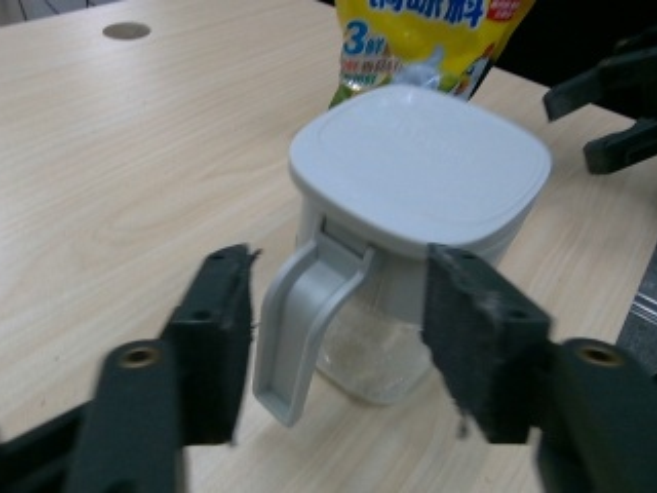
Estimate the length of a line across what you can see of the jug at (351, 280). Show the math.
Physical span ≈ 14.2 cm
Edge pixels: (275, 417), (453, 100)
Span in the image = √((453 − 275)² + (417 − 100)²) = 364 px
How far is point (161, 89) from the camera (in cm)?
39.5
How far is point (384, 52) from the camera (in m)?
0.280
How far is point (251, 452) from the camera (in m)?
0.188
